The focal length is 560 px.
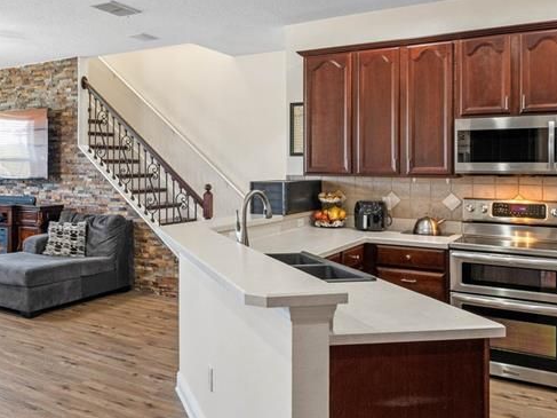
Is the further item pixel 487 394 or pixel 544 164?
pixel 544 164

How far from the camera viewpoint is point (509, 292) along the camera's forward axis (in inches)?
166

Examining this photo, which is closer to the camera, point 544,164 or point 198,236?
point 198,236

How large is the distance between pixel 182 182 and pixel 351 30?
2.69m

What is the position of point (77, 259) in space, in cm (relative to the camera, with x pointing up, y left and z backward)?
(-56, 222, -586)

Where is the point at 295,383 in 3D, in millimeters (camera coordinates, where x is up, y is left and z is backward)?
(-551, -38, -1872)

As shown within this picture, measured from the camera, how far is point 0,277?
522cm

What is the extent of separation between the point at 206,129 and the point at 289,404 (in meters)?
5.81

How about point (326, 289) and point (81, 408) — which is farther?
point (81, 408)

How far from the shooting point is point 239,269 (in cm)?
214

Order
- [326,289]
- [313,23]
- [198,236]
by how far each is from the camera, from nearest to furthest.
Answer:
1. [326,289]
2. [198,236]
3. [313,23]

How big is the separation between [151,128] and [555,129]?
5.10 meters

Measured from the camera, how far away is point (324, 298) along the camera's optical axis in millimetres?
1809

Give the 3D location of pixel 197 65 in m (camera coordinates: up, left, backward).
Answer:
(1.95, 1.11, -7.37)

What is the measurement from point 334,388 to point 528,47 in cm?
343

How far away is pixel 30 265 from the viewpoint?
5.26 m

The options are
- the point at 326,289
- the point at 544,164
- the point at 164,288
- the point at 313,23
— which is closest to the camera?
the point at 326,289

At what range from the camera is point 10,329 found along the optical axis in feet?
15.7

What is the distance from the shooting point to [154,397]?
3561 mm

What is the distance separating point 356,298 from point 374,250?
212 cm

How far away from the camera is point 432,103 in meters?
4.69

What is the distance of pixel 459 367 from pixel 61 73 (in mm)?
6333

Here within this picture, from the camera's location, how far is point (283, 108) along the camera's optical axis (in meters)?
6.80
